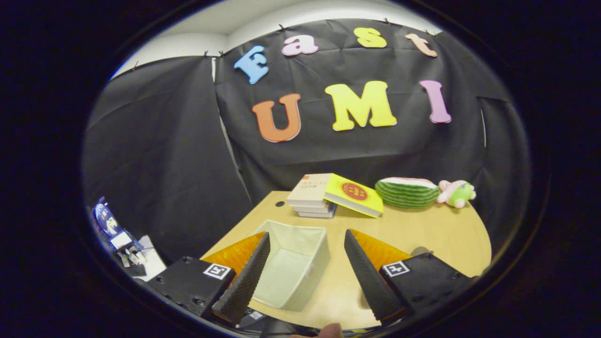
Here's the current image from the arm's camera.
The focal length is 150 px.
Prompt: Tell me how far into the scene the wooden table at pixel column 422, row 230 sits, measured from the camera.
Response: Roughly 15.0in.

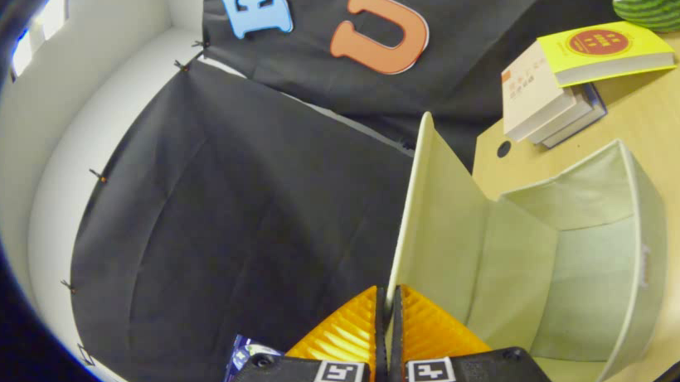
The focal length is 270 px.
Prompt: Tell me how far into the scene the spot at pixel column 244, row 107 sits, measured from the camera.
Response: Roughly 38.4in.

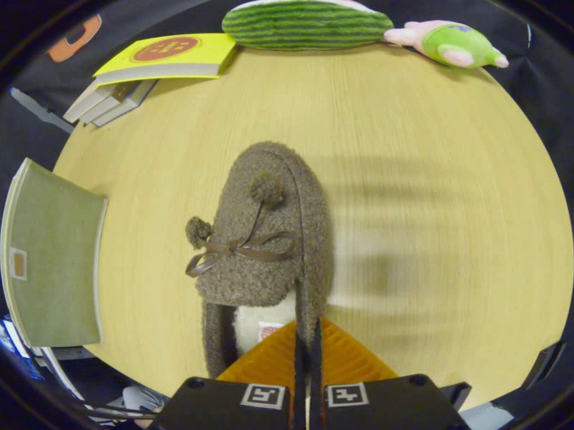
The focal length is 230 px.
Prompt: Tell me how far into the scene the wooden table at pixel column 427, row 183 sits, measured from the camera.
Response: Roughly 6.7in.

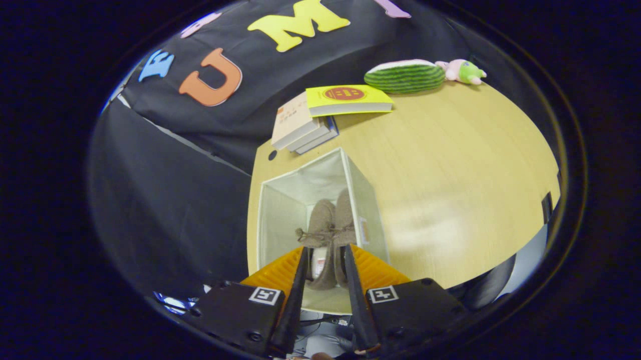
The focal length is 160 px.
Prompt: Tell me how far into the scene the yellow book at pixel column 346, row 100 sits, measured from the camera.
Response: Roughly 16.4in.

